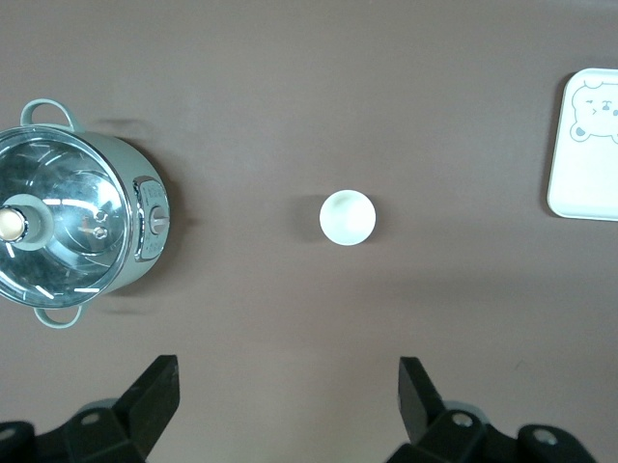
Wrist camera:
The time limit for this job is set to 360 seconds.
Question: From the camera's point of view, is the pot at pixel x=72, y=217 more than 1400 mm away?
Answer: Nope

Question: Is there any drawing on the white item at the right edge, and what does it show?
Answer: Yes, it has a simple line drawing of a bear-like face.

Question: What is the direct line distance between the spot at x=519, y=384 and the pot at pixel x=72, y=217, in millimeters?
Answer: 769 mm

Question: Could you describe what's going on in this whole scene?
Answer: A pale electric pot with a clear lid sits at the left of a plain greyish surface, with a small round white object near the middle and a white rounded rectangular item at the right edge. Two black gripper parts reach in from the bottom of the view.

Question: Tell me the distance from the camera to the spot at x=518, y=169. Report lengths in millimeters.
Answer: 580 mm

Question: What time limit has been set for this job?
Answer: 360 seconds

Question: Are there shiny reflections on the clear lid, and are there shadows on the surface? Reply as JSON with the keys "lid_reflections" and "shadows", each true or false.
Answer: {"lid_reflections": true, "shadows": true}

